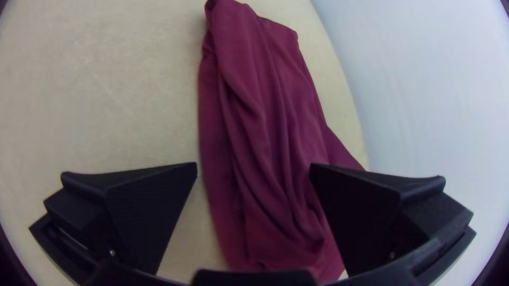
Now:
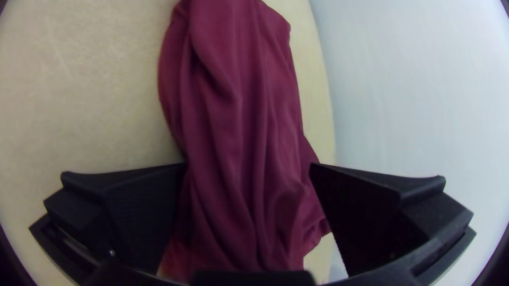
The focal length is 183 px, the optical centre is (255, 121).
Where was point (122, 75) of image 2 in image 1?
[176, 107]
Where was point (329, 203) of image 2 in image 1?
on the gripper
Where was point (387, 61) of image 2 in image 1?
[393, 39]
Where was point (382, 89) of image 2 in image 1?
[394, 66]
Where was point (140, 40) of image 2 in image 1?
[182, 78]
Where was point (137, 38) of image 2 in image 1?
[179, 78]
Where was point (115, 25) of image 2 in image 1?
[158, 71]
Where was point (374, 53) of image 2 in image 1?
[379, 34]
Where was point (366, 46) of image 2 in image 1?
[371, 29]
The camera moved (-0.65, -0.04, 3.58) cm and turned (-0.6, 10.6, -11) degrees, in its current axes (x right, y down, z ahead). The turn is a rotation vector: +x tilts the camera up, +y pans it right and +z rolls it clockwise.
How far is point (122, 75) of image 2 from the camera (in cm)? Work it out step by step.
Same point in image 1: (176, 107)
Lens distortion: too large to triangulate
Depth by eye ~ 7.2 cm
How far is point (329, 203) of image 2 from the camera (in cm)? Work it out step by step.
Same point in image 1: it moves with the camera, so can't triangulate
Depth by eye ~ 8.0 cm
